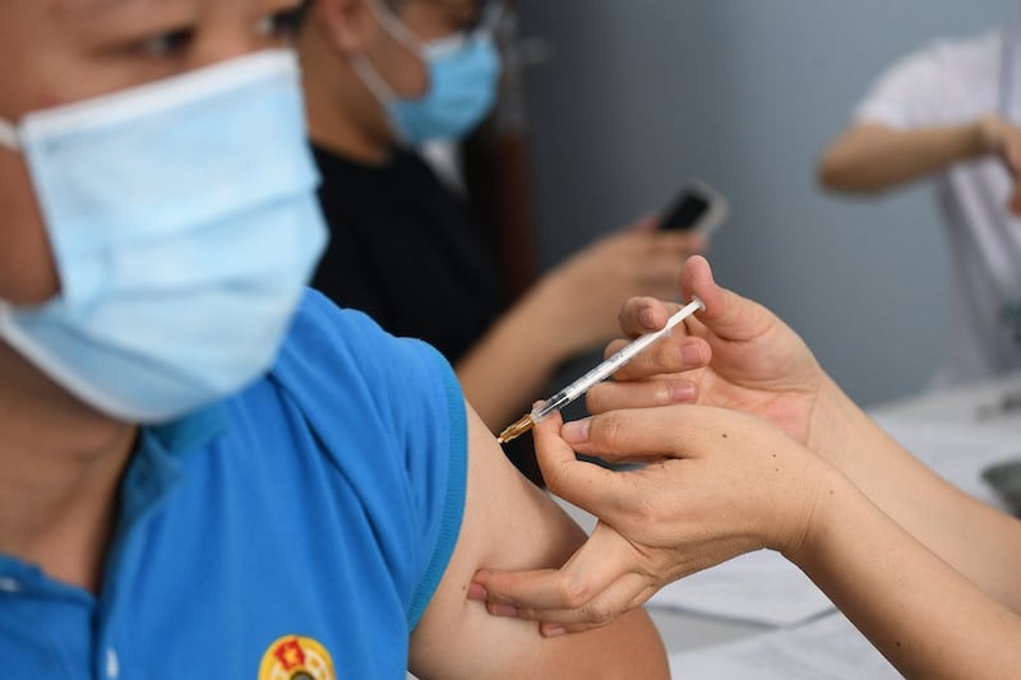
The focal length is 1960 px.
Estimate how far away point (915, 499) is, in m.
1.71
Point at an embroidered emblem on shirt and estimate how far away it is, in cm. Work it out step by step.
Pixel: (296, 660)
Edges: (263, 658), (332, 661)
Size in pixels = √((332 - 263)² + (661 - 658)²) = 69 px
Actual size ≈ 4.8 cm
Depth = focal length · actual size / size in pixels = 1960 · 4.8 / 69 = 136.3 cm
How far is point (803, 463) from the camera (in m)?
1.48
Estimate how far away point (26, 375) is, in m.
1.23
